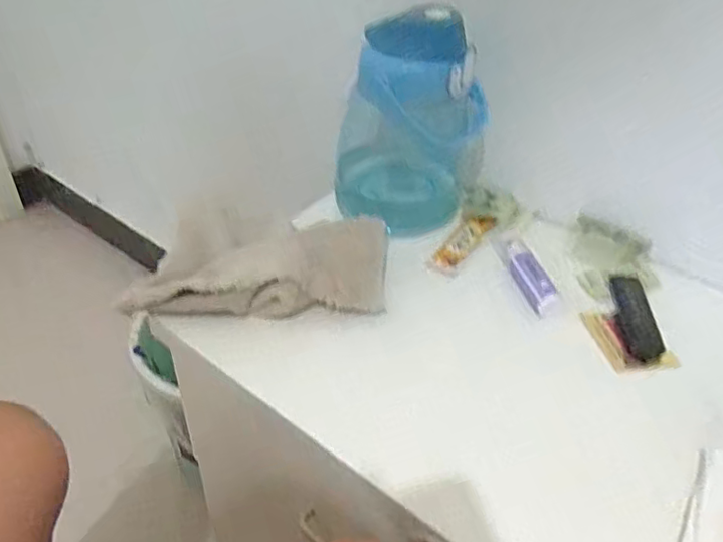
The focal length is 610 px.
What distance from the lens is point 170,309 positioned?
19.02 inches

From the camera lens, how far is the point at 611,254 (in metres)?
0.59

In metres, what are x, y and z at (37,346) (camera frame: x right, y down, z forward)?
(-0.706, 0.165, 1.233)

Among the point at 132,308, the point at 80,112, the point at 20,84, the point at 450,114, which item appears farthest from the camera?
the point at 80,112

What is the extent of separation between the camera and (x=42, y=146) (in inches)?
53.93

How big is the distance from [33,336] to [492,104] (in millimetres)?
1085

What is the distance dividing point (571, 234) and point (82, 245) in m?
1.06

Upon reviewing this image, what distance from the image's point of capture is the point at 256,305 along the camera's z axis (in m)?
0.49

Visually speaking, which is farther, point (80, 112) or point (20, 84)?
point (80, 112)

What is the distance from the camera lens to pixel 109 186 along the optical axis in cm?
148.6

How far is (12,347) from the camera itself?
3.991ft

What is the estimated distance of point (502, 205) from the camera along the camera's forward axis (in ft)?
2.04

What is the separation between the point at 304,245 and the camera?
51.2 centimetres

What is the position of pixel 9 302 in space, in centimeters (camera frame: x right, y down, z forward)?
(-77.1, 6.8, 123.1)

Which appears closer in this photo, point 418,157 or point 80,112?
point 418,157

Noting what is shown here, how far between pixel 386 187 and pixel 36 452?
1.295 feet

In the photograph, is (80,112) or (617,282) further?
(80,112)

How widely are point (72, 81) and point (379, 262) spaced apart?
102.5 cm

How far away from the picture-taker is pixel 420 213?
617 millimetres

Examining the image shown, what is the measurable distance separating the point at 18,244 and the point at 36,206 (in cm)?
17.7

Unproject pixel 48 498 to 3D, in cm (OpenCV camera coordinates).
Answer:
(-23.1, 16.8, 41.7)

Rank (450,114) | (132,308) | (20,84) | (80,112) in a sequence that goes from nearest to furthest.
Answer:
(132,308) < (450,114) < (20,84) < (80,112)

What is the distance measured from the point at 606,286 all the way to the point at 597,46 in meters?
0.22
